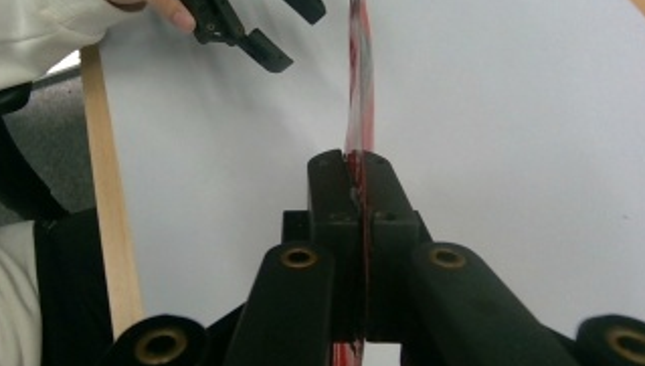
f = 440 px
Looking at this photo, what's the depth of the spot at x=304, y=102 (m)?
0.391 m.
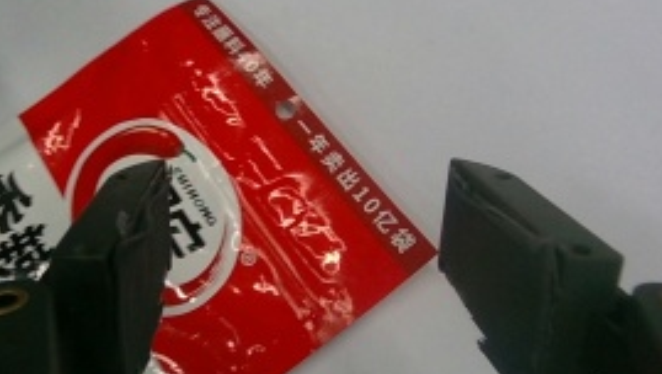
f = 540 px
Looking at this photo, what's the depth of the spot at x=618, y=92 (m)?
0.217 m.
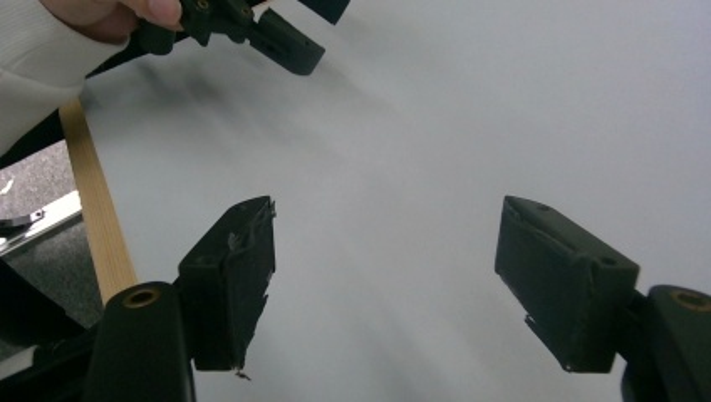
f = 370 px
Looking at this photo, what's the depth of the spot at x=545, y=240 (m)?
0.080 m.
